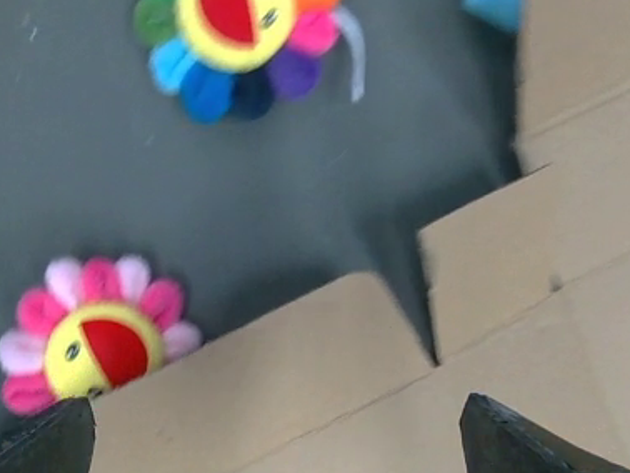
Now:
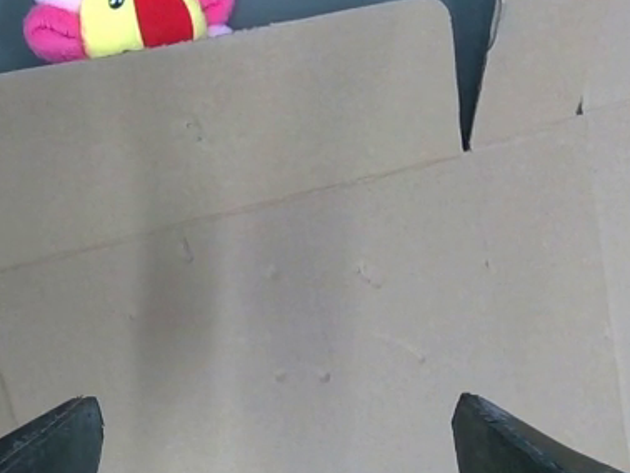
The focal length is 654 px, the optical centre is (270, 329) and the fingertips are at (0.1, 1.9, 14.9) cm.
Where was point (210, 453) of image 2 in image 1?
out of view
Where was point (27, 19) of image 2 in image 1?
[3, 390]
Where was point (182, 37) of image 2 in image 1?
[142, 368]
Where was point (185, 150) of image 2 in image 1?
[165, 446]
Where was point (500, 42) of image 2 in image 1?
[442, 278]
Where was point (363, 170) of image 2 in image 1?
[336, 413]
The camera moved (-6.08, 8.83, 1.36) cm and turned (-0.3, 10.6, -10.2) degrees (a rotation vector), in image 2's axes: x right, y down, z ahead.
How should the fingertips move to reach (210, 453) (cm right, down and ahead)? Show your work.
Match in image 1: out of view, so can't triangulate
Depth ≈ 23.8 cm
Right of the camera = (x − centre x) × depth / focal length = (210 − 270) × 23.8 / 654 = -2.2 cm
Down from the camera = (y − centre y) × depth / focal length = (453 − 329) × 23.8 / 654 = 4.5 cm
From the fingertips = (right, down, depth) − fingertips = (-2.2, 4.5, 23.8) − (0.1, 1.9, 14.9) = (-2.3, 2.6, 8.9) cm
Would closing now pinch that exact spot? no
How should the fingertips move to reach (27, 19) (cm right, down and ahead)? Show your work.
Match in image 1: (3, 390)
Lens distortion: small
With the camera's turn undone = (3, 390) rotated by (0.3, -10.6, 10.2) degrees = (-158, 328)
Parallax in y = 328 − 19 = 309 px
Pixels from centre = 328 − 329 = -1 px
Depth = (focal length × move down − pixels from centre × move ahead) / parallax = (654 × 8.83 − (-1) × 1.36) / 309 = (5774.82 − (-1.36)) / 309 = 5776.18 / 309 = 18.7 cm
Right of the camera = (x − centre x) × depth / focal length = (27 − 270) × 18.7 / 654 = -6.9 cm
Down from the camera = (y − centre y) × depth / focal length = (19 − 329) × 18.7 / 654 = -8.9 cm
From the fingertips = (right, down, depth) − fingertips = (-6.9, -8.9, 18.7) − (0.1, 1.9, 14.9) = (-7.0, -10.8, 3.8) cm
Would closing now pinch that exact spot? no
